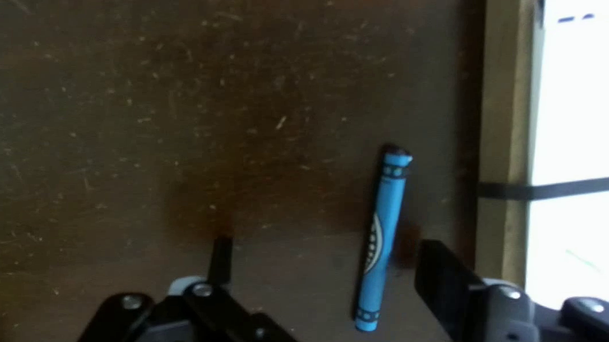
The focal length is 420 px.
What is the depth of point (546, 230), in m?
0.143
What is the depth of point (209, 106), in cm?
14.6
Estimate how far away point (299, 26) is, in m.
0.139
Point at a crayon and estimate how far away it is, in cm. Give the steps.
Location: (381, 241)
Edge pixels: (360, 331), (398, 148)
Size in pixels = sqrt((398 - 360)**2 + (331 - 148)**2) = 187 px
Real size ~ 7.7 cm
Depth = focal length * real size / size in pixels = 420 * 7.7 / 187 = 17.3 cm
